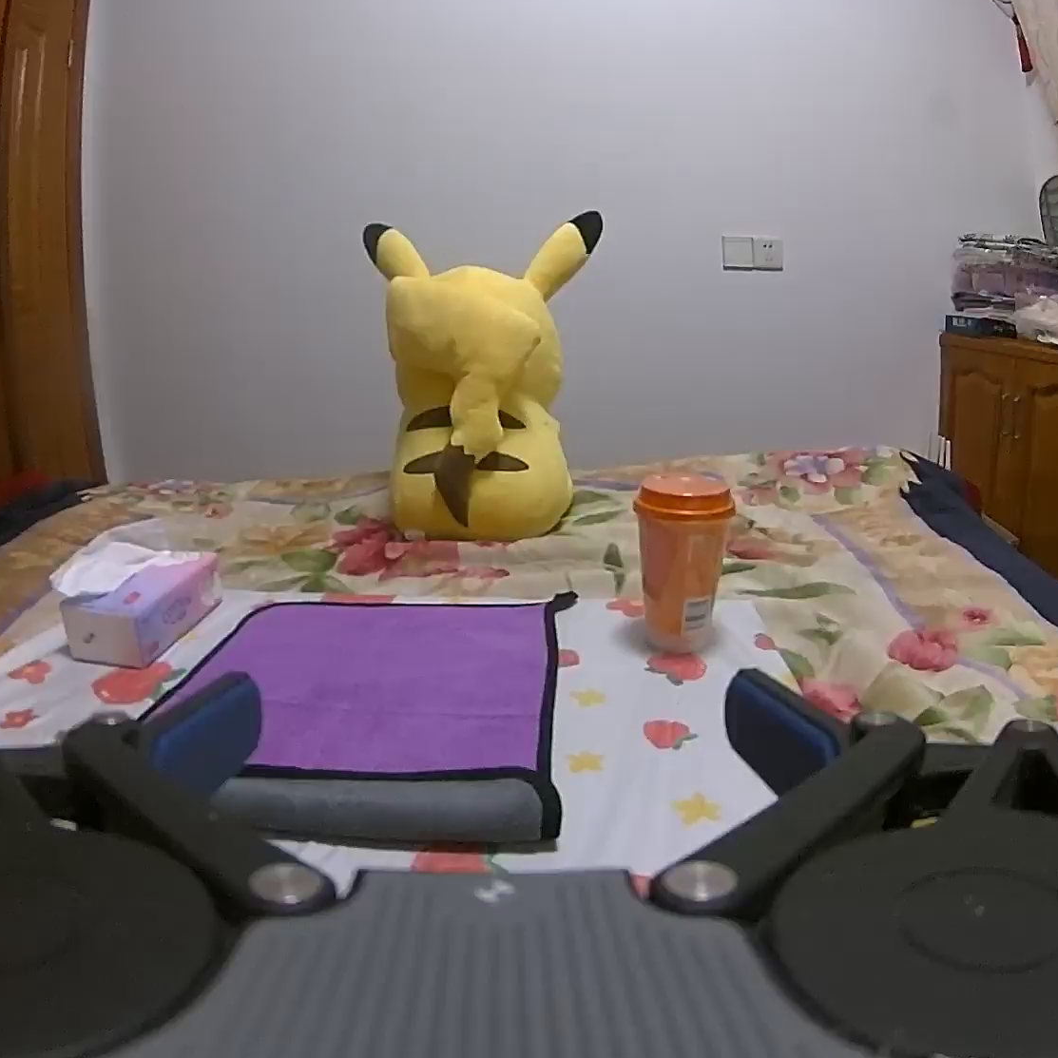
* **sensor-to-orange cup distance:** 52.4 cm
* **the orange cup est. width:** 6.5 cm
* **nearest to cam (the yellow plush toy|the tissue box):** the tissue box
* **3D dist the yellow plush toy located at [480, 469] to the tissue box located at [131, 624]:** 46.5 cm
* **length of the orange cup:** 14.5 cm
